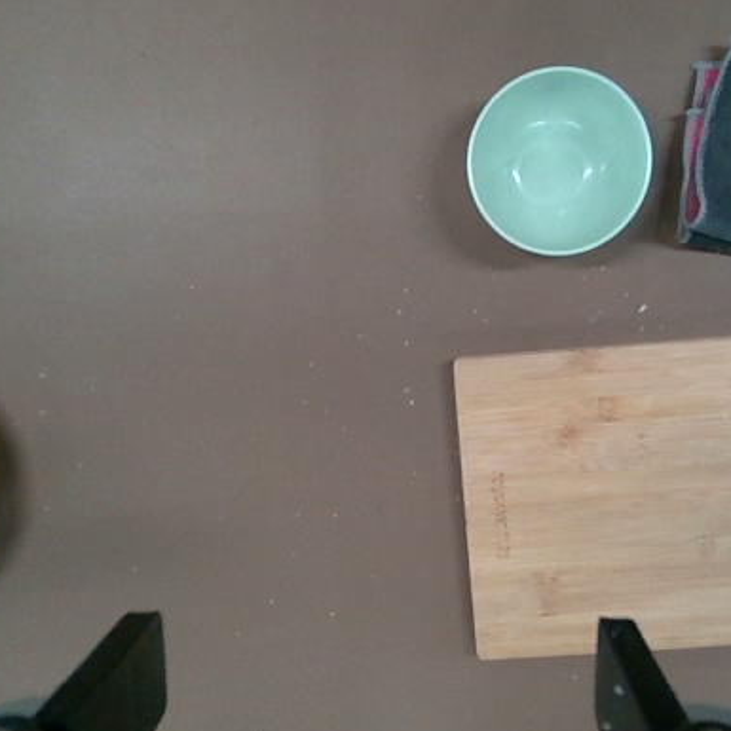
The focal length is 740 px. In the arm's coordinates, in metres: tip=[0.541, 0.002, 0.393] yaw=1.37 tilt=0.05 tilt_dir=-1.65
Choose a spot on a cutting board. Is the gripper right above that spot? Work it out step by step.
Cutting board: at (618, 464)
Going straight down, the gripper lands at: (443, 382)
Error right in the image ≈ 0.129 m
Error up in the image ≈ -0.061 m
Image right, in the arm's axes = (cos(yaw), sin(yaw)) = (cos(1.37), sin(1.37)) = (0.199, 0.980)
Image up, in the arm's axes = (-sin(yaw), cos(yaw)) = (-0.980, 0.199)
Move = error right × image right + error up × image up = 0.129 × (0.199, 0.980) + (-0.061) × (-0.980, 0.199) = (0.085, 0.114) m
Goal = tip + move = (0.541, 0.002) + (0.085, 0.114) = (0.626, 0.116) m
Length of the move = √(0.085² + 0.114²) = 0.142 m
Lined up (within 0.02 m)? 0.142 ≥ 0.02, so no
